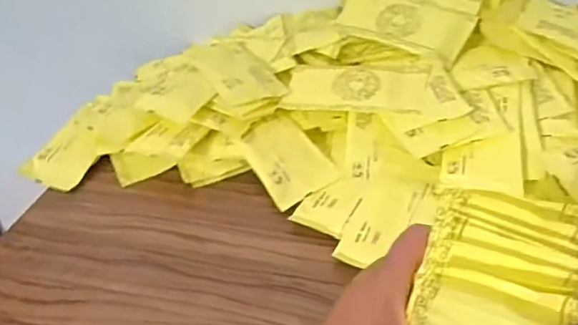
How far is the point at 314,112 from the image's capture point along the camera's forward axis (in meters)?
0.64

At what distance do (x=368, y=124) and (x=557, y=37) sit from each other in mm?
267

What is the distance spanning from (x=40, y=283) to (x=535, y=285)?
43.8 cm

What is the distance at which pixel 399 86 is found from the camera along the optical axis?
61.6 centimetres

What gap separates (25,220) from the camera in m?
0.58

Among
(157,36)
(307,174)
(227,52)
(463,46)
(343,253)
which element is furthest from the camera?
(157,36)

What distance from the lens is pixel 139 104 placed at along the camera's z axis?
0.65 meters

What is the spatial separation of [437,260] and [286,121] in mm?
381

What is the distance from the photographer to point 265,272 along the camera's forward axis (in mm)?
498

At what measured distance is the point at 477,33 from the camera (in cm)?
65.9

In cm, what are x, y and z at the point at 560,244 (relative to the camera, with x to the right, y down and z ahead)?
(15.3, 4.6, 28.5)

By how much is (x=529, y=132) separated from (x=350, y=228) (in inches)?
9.22

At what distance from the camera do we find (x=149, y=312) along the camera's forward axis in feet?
1.54

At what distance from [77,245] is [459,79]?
1.568ft

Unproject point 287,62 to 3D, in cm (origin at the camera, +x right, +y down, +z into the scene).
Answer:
(-0.2, -14.1, 71.4)

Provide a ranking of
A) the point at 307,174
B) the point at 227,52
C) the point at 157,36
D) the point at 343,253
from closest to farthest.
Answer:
the point at 343,253 < the point at 307,174 < the point at 227,52 < the point at 157,36

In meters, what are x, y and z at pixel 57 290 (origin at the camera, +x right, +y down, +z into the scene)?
(-0.222, 0.122, 0.485)

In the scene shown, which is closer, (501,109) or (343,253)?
(343,253)

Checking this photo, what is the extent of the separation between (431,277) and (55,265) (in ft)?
1.29

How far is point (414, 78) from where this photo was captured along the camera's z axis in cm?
62.1

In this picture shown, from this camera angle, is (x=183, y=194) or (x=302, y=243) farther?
(x=183, y=194)

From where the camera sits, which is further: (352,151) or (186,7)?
(186,7)

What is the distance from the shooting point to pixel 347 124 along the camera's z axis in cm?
62.0
